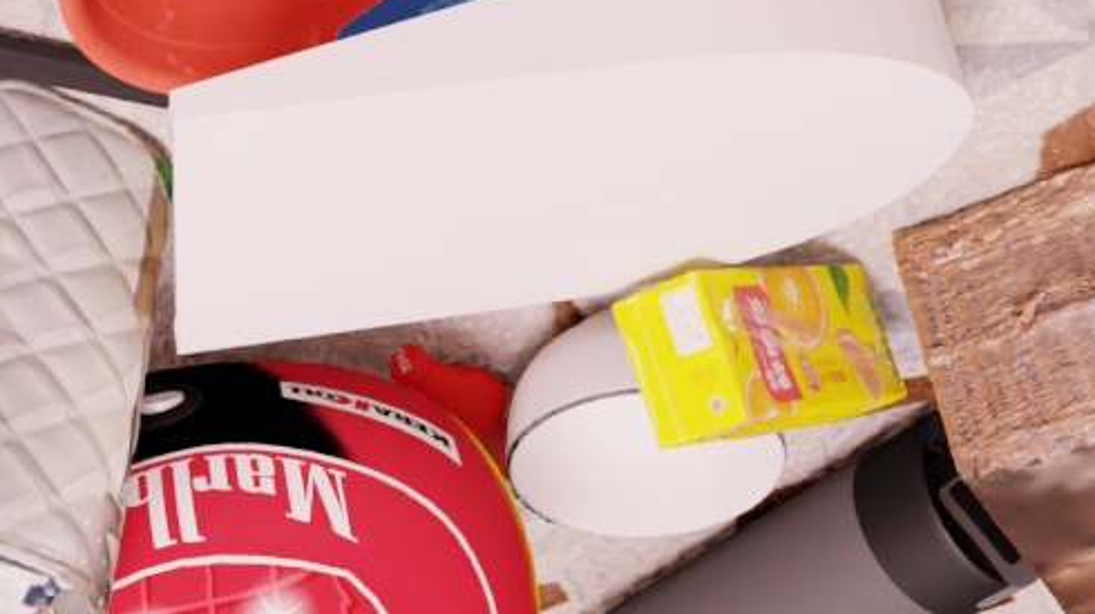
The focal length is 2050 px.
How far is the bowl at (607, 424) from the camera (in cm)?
84.5
